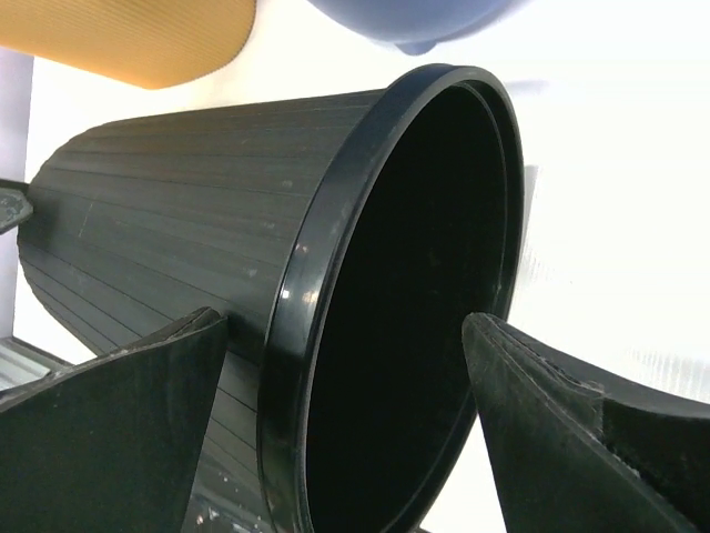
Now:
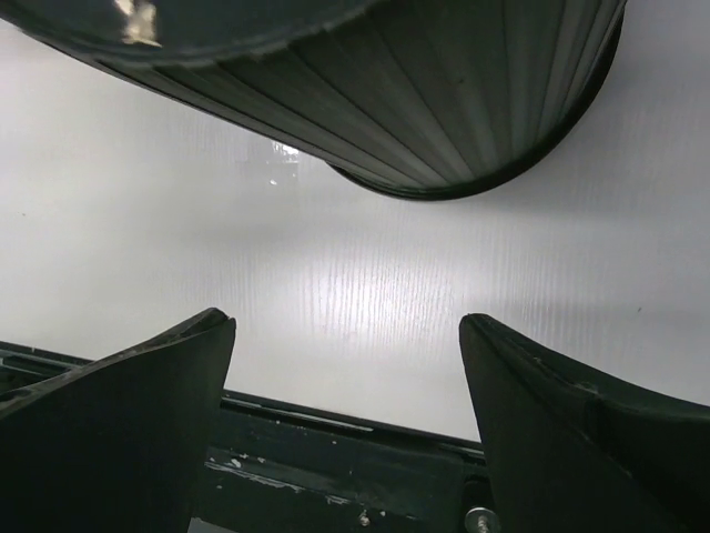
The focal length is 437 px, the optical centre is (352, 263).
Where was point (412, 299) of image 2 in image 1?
hidden
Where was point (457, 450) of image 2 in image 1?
out of view
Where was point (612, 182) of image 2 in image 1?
out of view
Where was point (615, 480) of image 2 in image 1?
on the gripper
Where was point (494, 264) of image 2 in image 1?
hidden
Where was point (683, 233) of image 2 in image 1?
out of view
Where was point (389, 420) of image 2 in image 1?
out of view
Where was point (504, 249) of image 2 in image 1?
hidden
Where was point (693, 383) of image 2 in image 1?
out of view
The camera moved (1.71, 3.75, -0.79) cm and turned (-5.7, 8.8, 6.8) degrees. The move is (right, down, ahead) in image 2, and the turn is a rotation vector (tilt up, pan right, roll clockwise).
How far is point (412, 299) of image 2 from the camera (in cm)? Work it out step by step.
Same point in image 1: hidden, so can't triangulate
Depth ≈ 35.2 cm
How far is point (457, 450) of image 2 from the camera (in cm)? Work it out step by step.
Same point in image 1: out of view, so can't triangulate
Depth ≈ 35.9 cm
